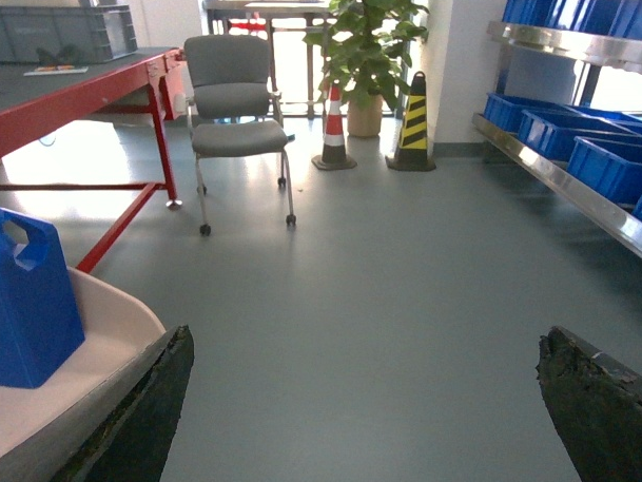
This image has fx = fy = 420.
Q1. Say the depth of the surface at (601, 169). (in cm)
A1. Around 180.5 centimeters.

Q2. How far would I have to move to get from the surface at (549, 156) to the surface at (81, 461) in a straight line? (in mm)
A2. Best guess: 2535 millimeters.

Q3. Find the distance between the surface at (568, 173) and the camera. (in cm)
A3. I'd estimate 202.5 centimeters.

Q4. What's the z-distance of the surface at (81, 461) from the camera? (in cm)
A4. Looks like 6.3 centimeters.

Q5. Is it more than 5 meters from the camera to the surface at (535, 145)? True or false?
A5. false

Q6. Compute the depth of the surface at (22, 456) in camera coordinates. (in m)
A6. 0.064 meters.

